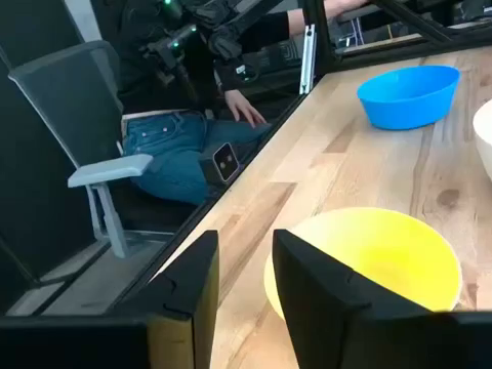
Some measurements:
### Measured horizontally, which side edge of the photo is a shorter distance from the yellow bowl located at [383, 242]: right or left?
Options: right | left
right

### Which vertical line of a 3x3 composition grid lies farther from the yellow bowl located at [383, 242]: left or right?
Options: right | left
left

